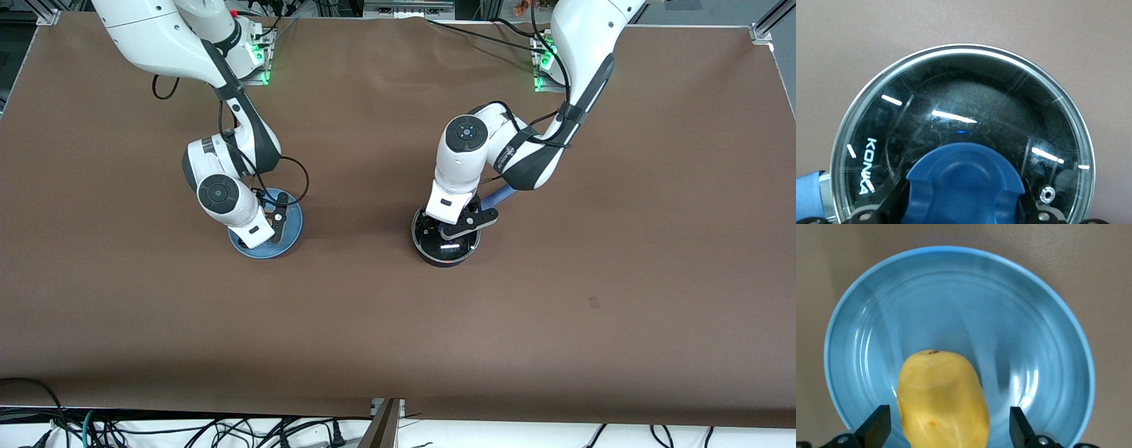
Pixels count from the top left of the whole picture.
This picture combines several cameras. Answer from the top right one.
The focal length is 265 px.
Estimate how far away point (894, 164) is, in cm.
16.4
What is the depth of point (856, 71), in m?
0.253
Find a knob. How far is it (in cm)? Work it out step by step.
Position in the image: (964, 193)
Opposite edges: (909, 196), (1019, 196)
Apparent size = 1019 - 909 = 110 px
Physical size ≈ 5.5 cm
Distance from the camera = focal length · physical size / apparent size = 265 · 5.5 / 110 = 13.2 cm
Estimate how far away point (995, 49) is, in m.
0.169
